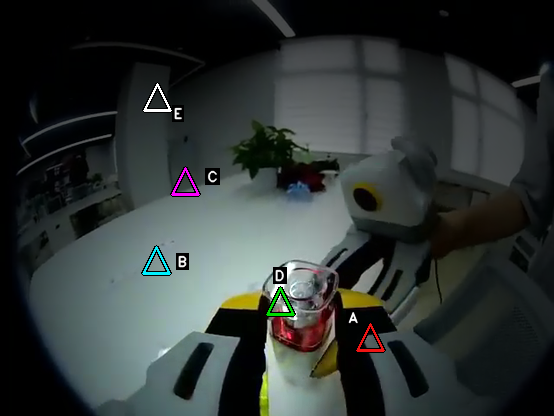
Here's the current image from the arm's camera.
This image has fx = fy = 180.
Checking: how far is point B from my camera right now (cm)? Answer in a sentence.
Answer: The image puts point B at a depth of 35.3 cm.
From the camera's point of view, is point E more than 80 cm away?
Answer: Yep.
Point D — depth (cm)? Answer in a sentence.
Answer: Point D lies at roughly 9.0 cm from the camera.
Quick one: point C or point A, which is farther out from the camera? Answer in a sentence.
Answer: Out of point A and point C, the one further from the camera is point C.
